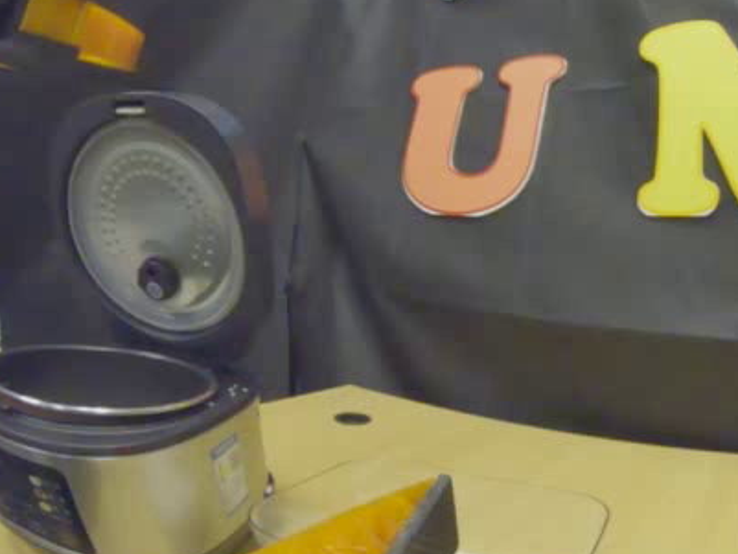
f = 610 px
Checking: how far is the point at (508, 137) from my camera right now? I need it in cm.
approx. 94.2 centimeters

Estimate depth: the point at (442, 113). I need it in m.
approx. 1.063 meters

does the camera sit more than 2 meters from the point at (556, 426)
no

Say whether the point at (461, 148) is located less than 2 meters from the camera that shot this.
yes

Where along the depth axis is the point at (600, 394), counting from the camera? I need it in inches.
approx. 31.4 inches

